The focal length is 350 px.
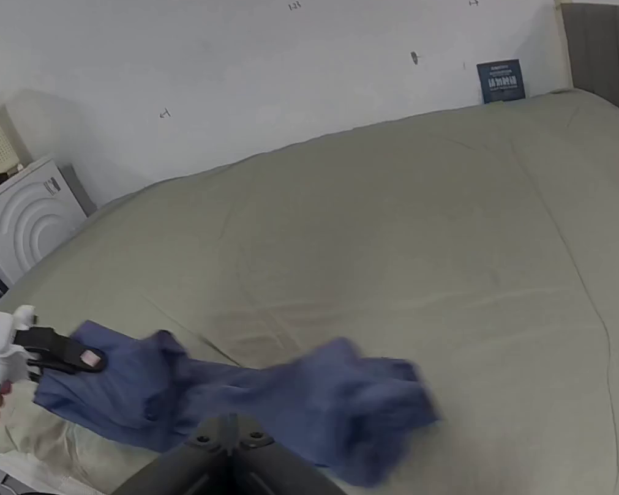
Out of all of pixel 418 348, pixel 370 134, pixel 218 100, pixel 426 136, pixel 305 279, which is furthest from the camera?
pixel 218 100

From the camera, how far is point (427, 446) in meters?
0.273

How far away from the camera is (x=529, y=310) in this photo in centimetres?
36.3

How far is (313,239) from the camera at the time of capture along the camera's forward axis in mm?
611

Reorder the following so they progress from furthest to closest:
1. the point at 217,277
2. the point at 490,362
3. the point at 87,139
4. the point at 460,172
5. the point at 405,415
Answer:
the point at 87,139, the point at 460,172, the point at 217,277, the point at 490,362, the point at 405,415

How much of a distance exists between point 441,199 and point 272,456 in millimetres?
600

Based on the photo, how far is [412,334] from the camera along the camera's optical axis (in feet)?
1.271

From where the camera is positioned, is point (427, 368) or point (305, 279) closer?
point (427, 368)

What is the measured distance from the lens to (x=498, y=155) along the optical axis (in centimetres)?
68.8

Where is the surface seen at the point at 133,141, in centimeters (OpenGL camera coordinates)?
(-75.0, 48.4, -134.9)

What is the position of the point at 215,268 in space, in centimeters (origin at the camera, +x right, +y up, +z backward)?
(-17.0, -3.9, -61.6)

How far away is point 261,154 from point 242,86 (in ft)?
0.932

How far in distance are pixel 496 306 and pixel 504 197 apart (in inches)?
10.19

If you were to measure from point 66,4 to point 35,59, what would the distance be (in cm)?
32.7

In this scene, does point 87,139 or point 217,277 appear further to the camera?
point 87,139

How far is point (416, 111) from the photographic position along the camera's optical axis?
1.186m

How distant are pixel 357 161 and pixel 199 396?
699 mm

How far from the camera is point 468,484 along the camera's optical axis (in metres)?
0.233

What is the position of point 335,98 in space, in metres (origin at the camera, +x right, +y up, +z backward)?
(0.113, 0.533, -1.197)

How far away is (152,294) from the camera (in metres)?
0.600

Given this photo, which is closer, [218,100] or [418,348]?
[418,348]

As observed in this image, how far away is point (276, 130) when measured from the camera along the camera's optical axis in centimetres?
127.9

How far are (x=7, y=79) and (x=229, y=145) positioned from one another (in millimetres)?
1265
